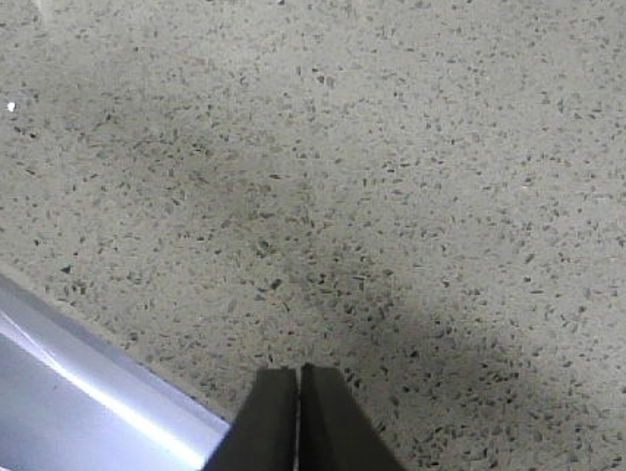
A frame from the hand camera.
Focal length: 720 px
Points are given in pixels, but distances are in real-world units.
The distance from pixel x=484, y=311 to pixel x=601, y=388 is 3.9 cm.
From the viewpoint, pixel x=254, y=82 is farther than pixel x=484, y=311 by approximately 3.5 cm.
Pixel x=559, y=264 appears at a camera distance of 23.1 cm.
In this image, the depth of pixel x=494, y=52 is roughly 26.9 cm.
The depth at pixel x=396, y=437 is 20.5 cm.
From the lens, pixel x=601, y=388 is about 21.4 cm away.
